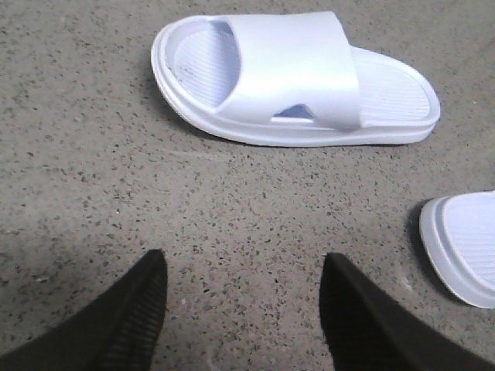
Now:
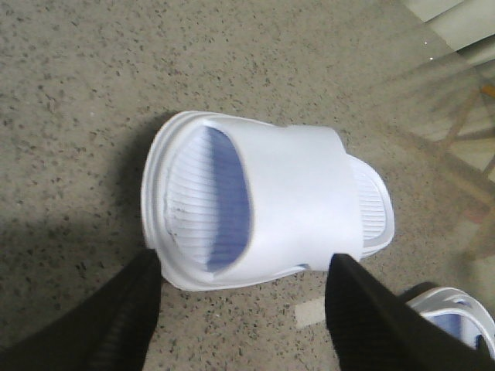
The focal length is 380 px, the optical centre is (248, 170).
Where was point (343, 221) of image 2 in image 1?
[334, 67]
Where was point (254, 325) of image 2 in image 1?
[279, 180]
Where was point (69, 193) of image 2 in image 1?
[112, 71]
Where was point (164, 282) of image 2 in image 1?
[187, 133]
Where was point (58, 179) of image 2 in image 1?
[103, 62]
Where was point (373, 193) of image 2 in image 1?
[407, 81]
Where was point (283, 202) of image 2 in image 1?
[267, 52]
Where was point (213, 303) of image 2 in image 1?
[234, 156]
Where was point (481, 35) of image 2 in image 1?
out of view
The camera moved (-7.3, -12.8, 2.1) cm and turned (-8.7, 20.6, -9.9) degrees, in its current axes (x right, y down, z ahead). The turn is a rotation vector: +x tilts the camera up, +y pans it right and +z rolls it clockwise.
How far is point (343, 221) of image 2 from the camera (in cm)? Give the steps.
In image 1: (334, 67)
Lens distortion: small
Without the rotation = (334, 67) rotated by (8.7, -20.6, 9.9) degrees = (219, 10)
Shift in y = 10 − 221 = -211 px
Pixels from centre = 10 − 170 = -160 px
Depth = (focal length × move down − pixels from centre × move ahead) / shift = (380 × (-12.8) − (-160) × 2.1) / (-211) = (-4864 − (-336)) / (-211) = -4528 / (-211) = 21.5 cm
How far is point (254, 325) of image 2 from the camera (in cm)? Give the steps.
In image 1: (279, 180)
Lens distortion: small
Without the rotation = (279, 180) rotated by (8.7, -20.6, 9.9) degrees = (143, 114)
Shift in y = 114 − 325 = -211 px
Pixels from centre = 114 − 170 = -56 px
Depth = (focal length × move down − pixels from centre × move ahead) / shift = (380 × (-12.8) − (-56) × 2.1) / (-211) = (-4864 − (-117.6)) / (-211) = -4746.4 / (-211) = 22.5 cm
